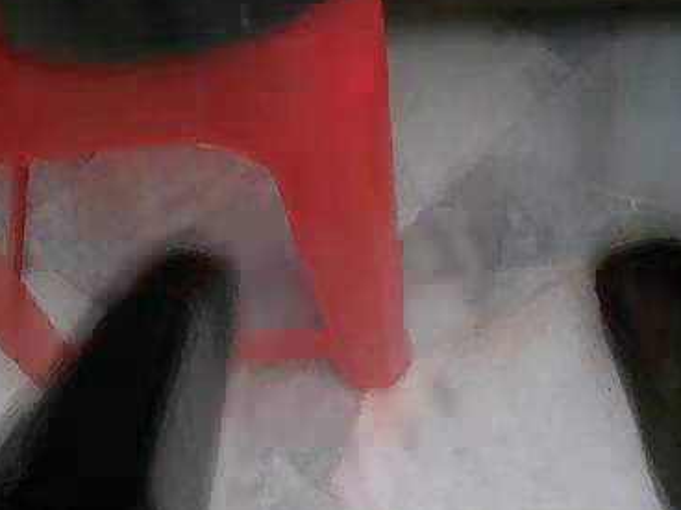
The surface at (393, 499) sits 684 millimeters from the camera.
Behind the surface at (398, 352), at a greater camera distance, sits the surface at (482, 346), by 136 millimeters.
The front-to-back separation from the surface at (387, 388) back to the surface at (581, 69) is 120 millimeters.
